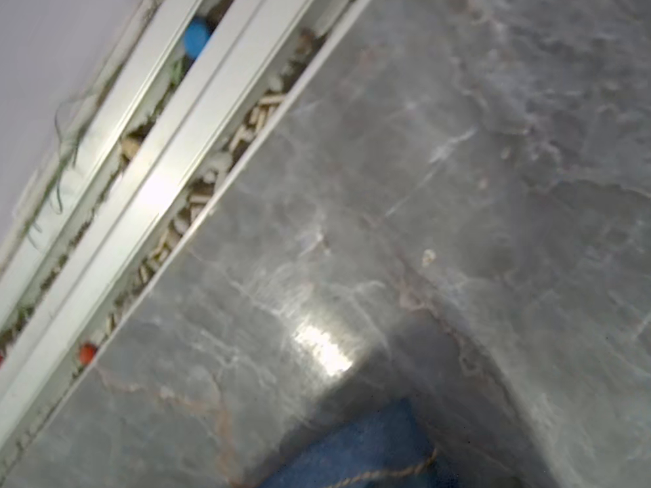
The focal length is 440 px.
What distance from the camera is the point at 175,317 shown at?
14.1 centimetres

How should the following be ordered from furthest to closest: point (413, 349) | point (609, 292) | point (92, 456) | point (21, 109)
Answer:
point (21, 109) > point (92, 456) > point (413, 349) > point (609, 292)

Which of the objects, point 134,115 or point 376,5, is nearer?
point 376,5

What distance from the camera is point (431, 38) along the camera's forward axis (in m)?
0.096

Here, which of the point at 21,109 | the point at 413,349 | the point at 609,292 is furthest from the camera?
the point at 21,109

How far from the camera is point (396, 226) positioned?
0.110m

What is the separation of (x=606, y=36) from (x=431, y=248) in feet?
0.193

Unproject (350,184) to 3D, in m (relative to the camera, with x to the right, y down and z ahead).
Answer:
(0.007, -0.014, 0.112)

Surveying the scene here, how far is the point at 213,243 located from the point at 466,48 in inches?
3.15

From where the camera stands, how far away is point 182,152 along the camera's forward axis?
14.8cm

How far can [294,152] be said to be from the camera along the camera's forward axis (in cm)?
11.5

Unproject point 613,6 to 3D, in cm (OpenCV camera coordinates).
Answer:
(5.9, -4.6, 8.2)

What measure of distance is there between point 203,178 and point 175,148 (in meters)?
0.012

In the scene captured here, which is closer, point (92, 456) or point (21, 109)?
point (92, 456)

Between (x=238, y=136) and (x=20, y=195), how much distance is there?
0.358 feet

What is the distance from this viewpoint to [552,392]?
106mm

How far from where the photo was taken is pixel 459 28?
0.308ft

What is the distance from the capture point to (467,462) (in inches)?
4.74

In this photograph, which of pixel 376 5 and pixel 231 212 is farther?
pixel 231 212

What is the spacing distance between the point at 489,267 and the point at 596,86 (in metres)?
0.045

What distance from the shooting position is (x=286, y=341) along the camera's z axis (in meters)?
0.130

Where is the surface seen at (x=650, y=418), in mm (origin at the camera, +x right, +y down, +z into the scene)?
(85, 43, 99)

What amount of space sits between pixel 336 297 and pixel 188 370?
53 mm
